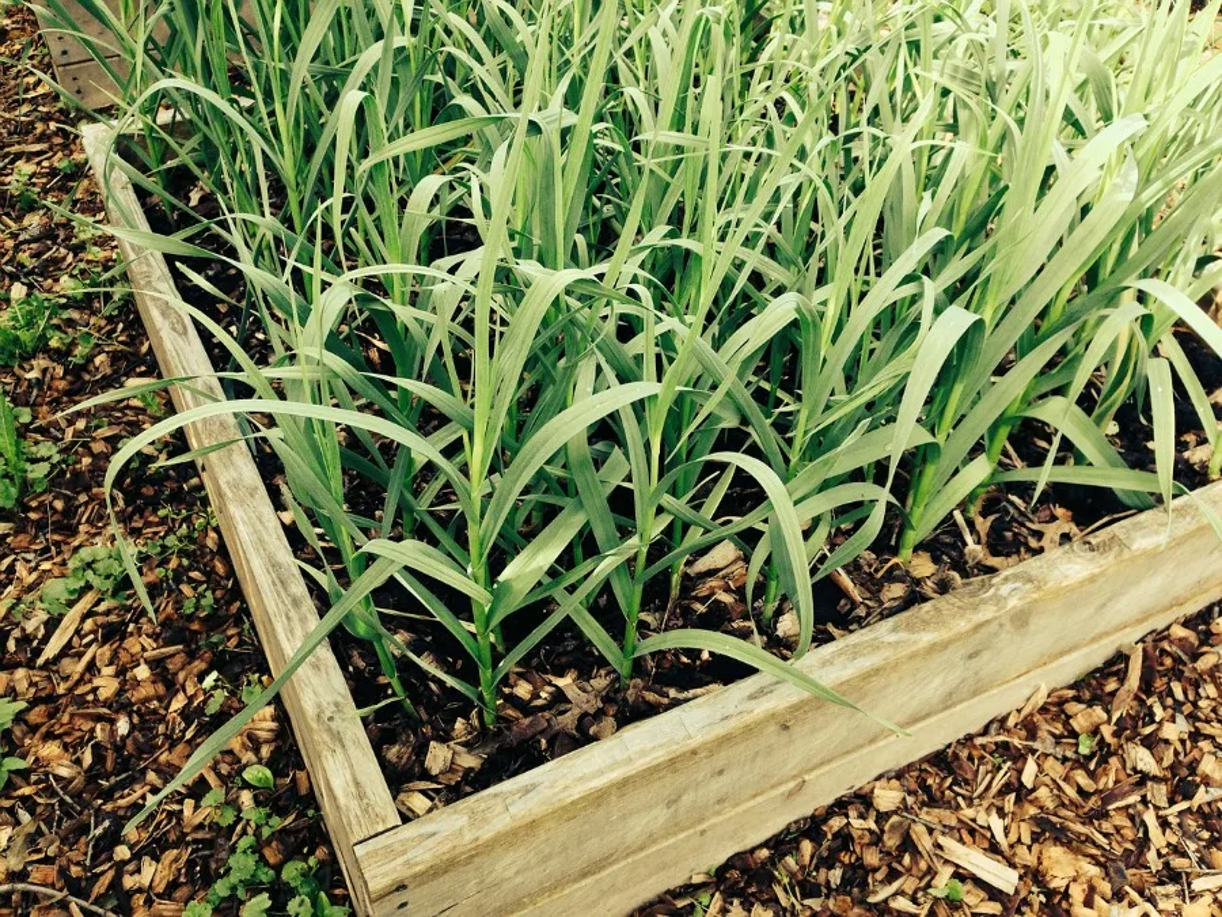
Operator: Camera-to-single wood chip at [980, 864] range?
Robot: 114.6 cm
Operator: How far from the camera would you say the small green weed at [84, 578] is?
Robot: 126.0 cm
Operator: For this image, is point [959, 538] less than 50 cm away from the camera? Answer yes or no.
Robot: no
